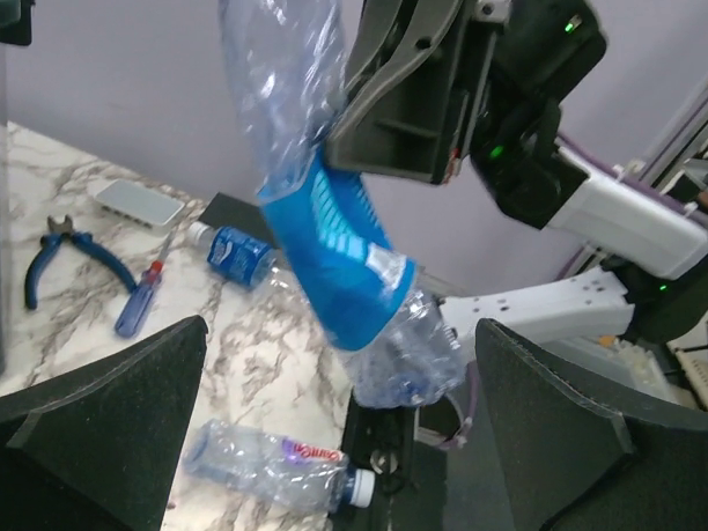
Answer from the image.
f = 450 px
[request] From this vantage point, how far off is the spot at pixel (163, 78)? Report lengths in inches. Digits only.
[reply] 26.8
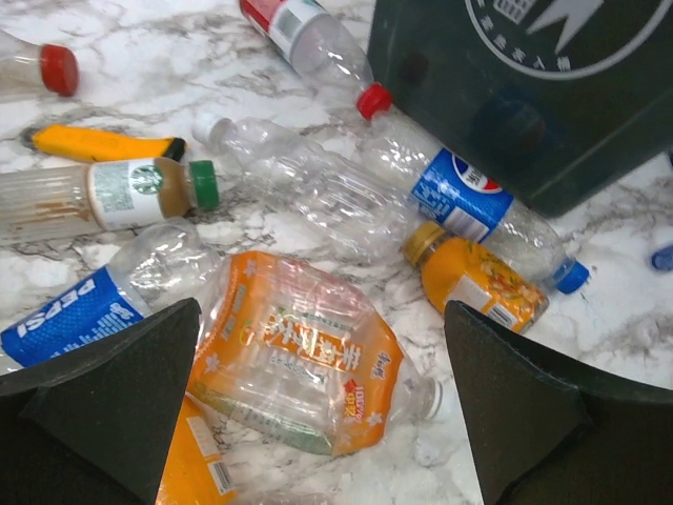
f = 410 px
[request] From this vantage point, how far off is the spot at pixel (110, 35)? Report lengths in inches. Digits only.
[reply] 16.9
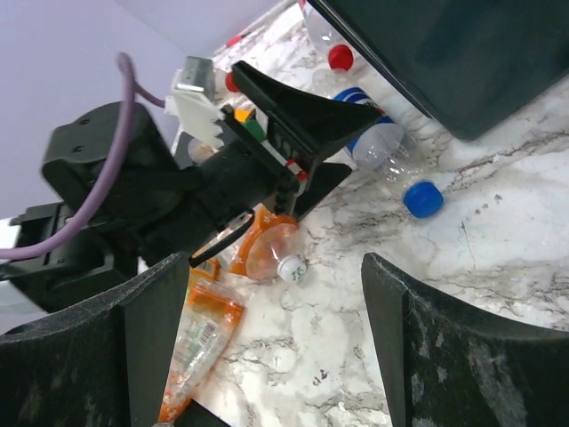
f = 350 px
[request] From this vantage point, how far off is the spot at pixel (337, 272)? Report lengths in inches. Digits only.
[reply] 14.9
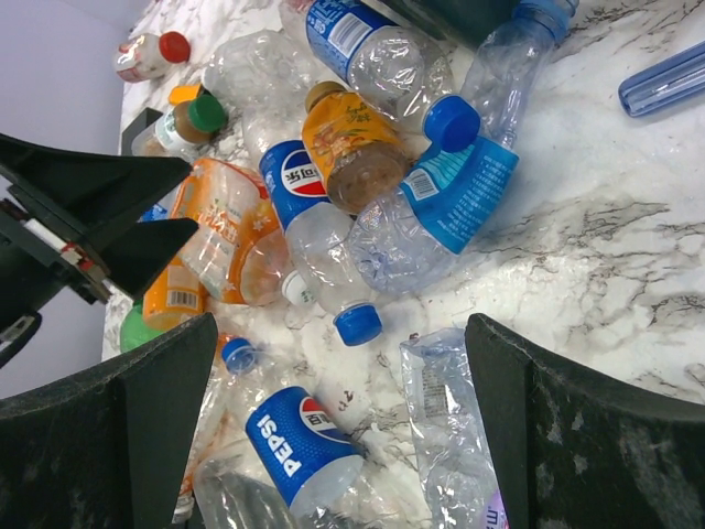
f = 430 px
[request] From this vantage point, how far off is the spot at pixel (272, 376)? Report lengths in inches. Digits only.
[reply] 15.7
